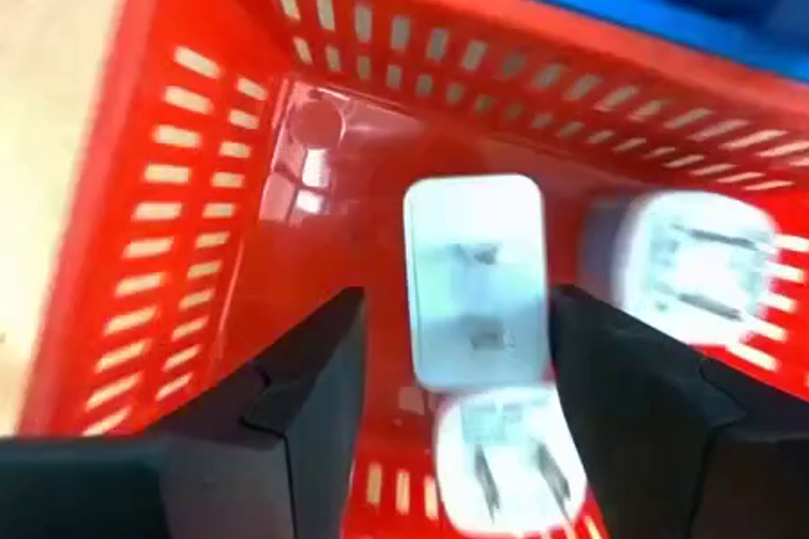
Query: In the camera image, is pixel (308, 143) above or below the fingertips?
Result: Above.
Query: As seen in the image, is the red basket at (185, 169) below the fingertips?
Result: No.
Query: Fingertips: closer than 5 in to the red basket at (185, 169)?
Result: Yes.
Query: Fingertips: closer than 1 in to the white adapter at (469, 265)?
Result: Yes.
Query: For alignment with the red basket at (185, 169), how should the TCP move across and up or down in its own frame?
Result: Left 2.2 in, up 1.0 in.
